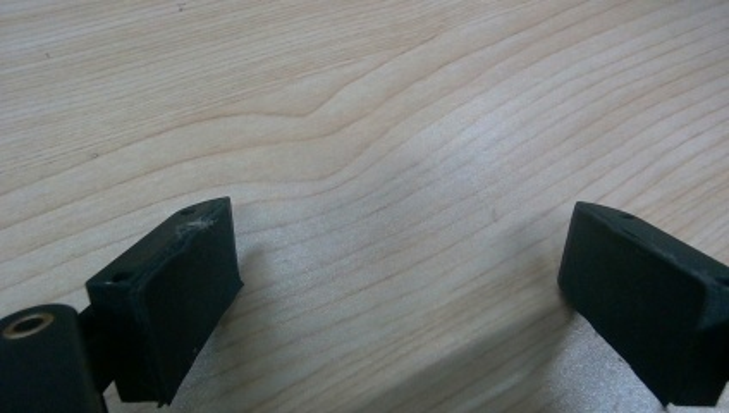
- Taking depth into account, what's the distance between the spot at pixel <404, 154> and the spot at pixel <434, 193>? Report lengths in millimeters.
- 16 millimetres
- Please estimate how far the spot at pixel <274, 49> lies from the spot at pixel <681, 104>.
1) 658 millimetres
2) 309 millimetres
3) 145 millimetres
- 3
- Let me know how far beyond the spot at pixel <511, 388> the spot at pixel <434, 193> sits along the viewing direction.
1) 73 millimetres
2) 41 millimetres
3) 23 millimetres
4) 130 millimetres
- 3
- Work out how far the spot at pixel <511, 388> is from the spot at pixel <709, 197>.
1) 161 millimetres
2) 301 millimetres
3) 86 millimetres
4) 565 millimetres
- 3
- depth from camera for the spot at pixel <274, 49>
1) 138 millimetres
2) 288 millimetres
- 1
